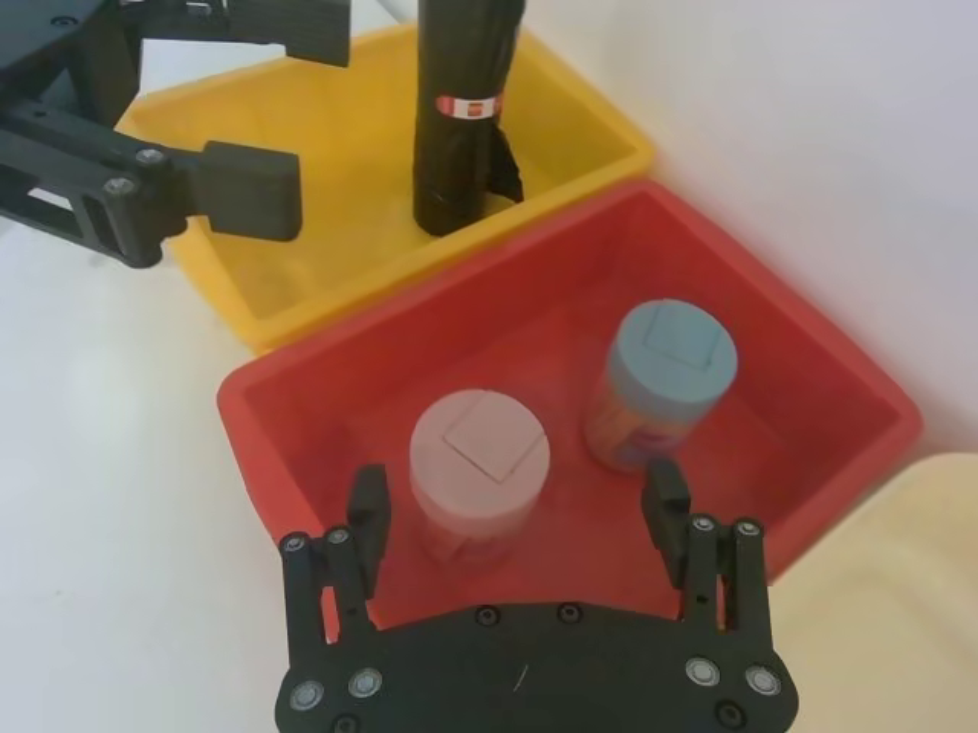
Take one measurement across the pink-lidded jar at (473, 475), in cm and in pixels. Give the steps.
Actual size ~ 4.6 cm
Opposite edges: (411, 475), (546, 475)
Apparent size = 546 - 411 = 135 px
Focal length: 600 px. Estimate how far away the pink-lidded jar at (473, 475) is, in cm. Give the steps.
Depth = focal length * actual size / apparent size = 600 * 4.6 / 135 = 20.4 cm
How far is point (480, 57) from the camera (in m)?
0.271
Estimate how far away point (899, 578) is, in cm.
27.5
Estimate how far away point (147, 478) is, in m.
0.277
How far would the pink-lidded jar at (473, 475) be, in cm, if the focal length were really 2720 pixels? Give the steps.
Depth = focal length * actual size / apparent size = 2720 * 4.6 / 135 = 92.7 cm
